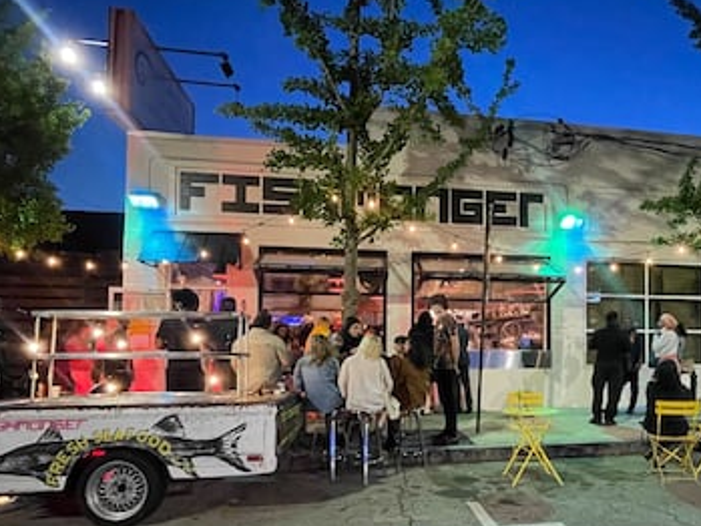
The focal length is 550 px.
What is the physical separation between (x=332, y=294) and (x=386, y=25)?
514 cm

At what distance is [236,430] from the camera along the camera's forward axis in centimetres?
492

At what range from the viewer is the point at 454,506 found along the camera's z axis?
505 cm

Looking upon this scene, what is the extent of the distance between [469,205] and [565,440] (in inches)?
223

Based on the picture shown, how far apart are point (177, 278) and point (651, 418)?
8.69 metres

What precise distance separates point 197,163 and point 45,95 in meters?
2.78

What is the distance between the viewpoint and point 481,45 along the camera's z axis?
7619 mm

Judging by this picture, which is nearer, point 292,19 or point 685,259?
point 292,19

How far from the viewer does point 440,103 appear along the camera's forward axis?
8141 millimetres

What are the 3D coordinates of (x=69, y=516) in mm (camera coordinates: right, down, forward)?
(-2582, 2396, 5290)

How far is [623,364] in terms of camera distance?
28.5 feet

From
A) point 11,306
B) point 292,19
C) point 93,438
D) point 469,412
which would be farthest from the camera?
point 11,306

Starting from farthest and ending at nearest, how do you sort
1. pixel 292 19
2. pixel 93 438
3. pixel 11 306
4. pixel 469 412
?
pixel 11 306 > pixel 469 412 > pixel 292 19 > pixel 93 438

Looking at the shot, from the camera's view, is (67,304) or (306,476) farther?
(67,304)

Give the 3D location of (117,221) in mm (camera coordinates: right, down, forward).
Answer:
(-5929, -944, 15613)

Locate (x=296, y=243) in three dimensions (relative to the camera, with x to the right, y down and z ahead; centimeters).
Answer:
(-98, -31, 1113)

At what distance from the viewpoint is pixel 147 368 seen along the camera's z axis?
10.2 metres

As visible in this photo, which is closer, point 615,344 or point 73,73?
point 615,344

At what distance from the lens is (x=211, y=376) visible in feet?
22.1

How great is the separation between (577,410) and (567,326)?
1.81 meters

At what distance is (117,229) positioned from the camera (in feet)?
50.3

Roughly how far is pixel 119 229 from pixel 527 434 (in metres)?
12.5

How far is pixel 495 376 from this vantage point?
35.9 feet
